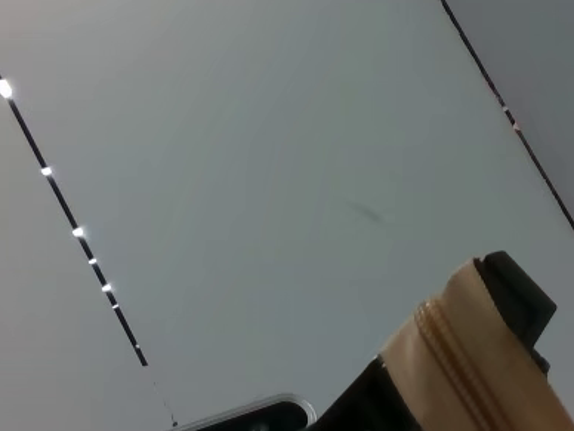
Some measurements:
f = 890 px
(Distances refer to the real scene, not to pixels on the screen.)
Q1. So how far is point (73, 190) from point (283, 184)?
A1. Point (73, 190) and point (283, 184) are 19.5 cm apart.

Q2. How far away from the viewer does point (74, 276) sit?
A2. The depth of point (74, 276) is 82.7 cm.

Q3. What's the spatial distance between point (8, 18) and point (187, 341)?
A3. The distance from point (8, 18) to point (187, 341) is 35.6 cm.

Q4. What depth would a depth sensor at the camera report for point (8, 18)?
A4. Along the camera's viewing axis, point (8, 18) is 88.8 cm out.

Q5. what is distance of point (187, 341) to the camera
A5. From the viewpoint of this photo, point (187, 341) is 82.2 cm away.

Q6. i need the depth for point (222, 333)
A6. The distance from the camera to point (222, 333) comes out to 82.7 cm.

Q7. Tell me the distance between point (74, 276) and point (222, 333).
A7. A string stretched from point (74, 276) to point (222, 333) would measure 14.3 cm.

